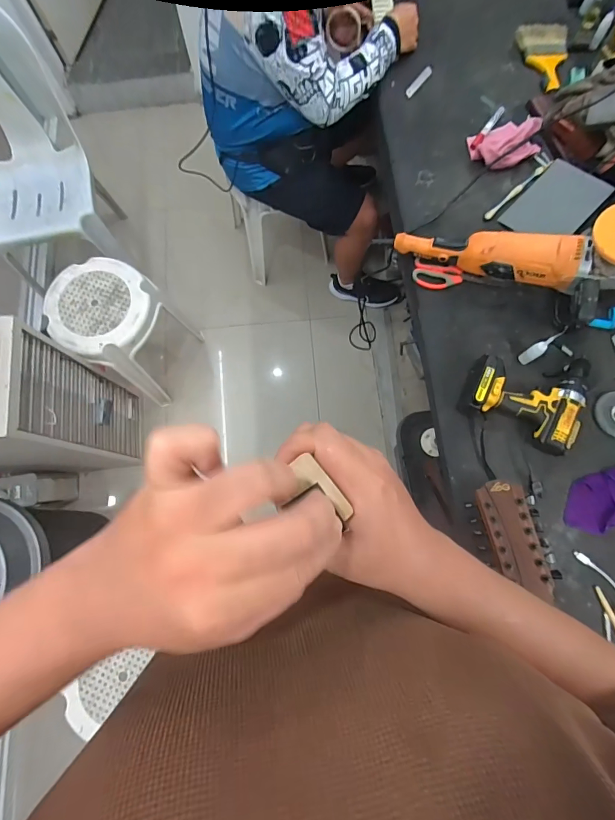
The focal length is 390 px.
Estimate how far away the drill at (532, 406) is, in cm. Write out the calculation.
Edges: (470, 404), (586, 404)
Real size parallel to the image plane: about 21.8 cm
Size in pixels = 586 - 470 = 116 px
Depth = focal length * real size / size in pixels = 390 * 21.8 / 116 = 73.3 cm
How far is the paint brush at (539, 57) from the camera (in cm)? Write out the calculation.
Edges: (545, 23), (545, 92)
Real size parallel to the image plane: about 16.7 cm
Size in pixels = 92 - 23 = 69 px
Depth = focal length * real size / size in pixels = 390 * 16.7 / 69 = 94.4 cm
